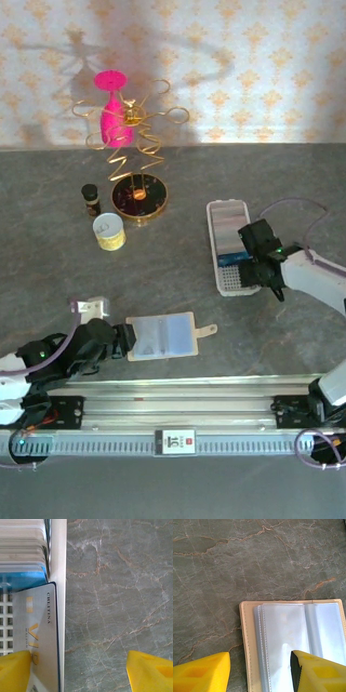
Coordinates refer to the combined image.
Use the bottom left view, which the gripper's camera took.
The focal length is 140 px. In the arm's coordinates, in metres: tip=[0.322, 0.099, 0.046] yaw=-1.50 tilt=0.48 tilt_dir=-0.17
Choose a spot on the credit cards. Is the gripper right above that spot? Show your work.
Credit cards: at (3, 544)
Spot straight below the gripper: (74, 643)
Offset right in the picture ≈ -0.038 m
Offset up in the picture ≈ 0.062 m
Picture right, in the arm's axes = (cos(yaw), sin(yaw)) = (cos(-1.50), sin(-1.50)) = (0.071, -0.997)
Picture up, in the arm's axes = (-sin(yaw), cos(yaw)) = (0.997, 0.071)
Move = offset right * picture right + offset up * picture up = -0.038 * (0.071, -0.997) + 0.062 * (0.997, 0.071) = (0.059, 0.042) m
Target = tip + move = (0.322, 0.099) + (0.059, 0.042) = (0.381, 0.141) m
Length of the move = sqrt(0.059^2 + 0.042^2) = 0.072 m
Lined up (within 0.02 m)? 0.072 >= 0.02, so no
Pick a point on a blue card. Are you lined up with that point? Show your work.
Blue card: at (2, 580)
Spot straight below the gripper: (74, 643)
Offset right in the picture ≈ -0.045 m
Offset up in the picture ≈ 0.048 m
Picture right, in the arm's axes = (cos(yaw), sin(yaw)) = (cos(-1.50), sin(-1.50)) = (0.071, -0.997)
Picture up, in the arm's axes = (-sin(yaw), cos(yaw)) = (0.997, 0.071)
Move = offset right * picture right + offset up * picture up = -0.045 * (0.071, -0.997) + 0.048 * (0.997, 0.071) = (0.045, 0.048) m
Target = tip + move = (0.322, 0.099) + (0.045, 0.048) = (0.367, 0.147) m
Length of the move = sqrt(0.045^2 + 0.048^2) = 0.066 m
Lined up (within 0.02 m)? 0.066 >= 0.02, so no
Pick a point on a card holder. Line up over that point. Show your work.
Card holder: at (58, 555)
Spot straight below the gripper: (74, 643)
Offset right in the picture ≈ -0.013 m
Offset up in the picture ≈ 0.064 m
Picture right, in the arm's axes = (cos(yaw), sin(yaw)) = (cos(-1.50), sin(-1.50)) = (0.071, -0.997)
Picture up, in the arm's axes = (-sin(yaw), cos(yaw)) = (0.997, 0.071)
Move = offset right * picture right + offset up * picture up = -0.013 * (0.071, -0.997) + 0.064 * (0.997, 0.071) = (0.063, 0.018) m
Target = tip + move = (0.322, 0.099) + (0.063, 0.018) = (0.385, 0.117) m
Length of the move = sqrt(0.063^2 + 0.018^2) = 0.066 m
Lined up already (within 0.02 m)? 0.066 >= 0.02, so no
